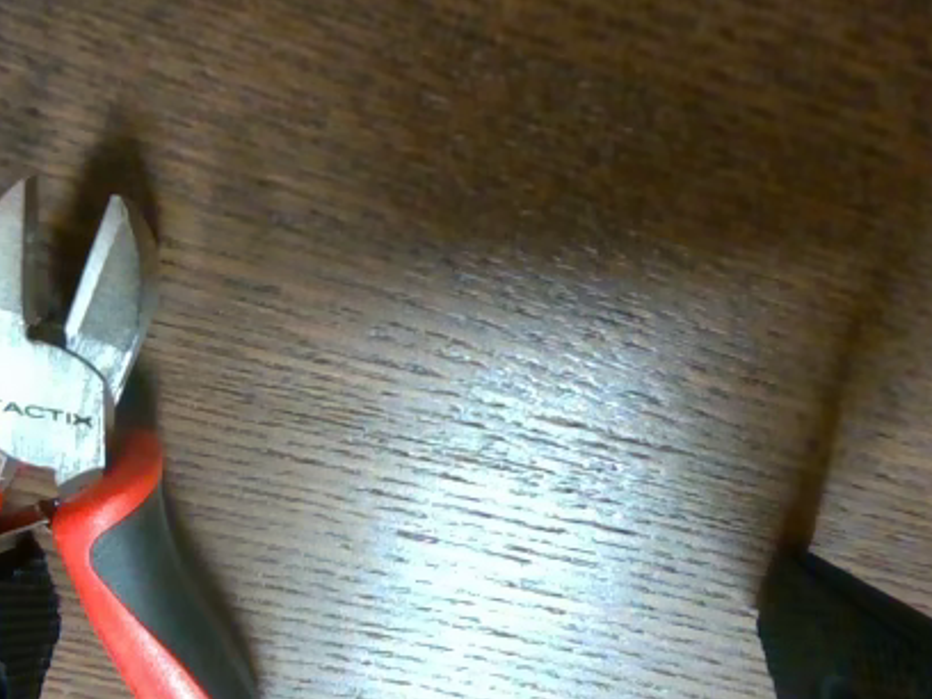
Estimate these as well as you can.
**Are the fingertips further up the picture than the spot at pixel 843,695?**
yes

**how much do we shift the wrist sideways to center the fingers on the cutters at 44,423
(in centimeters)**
left 3.5

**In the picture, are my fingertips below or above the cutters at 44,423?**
below

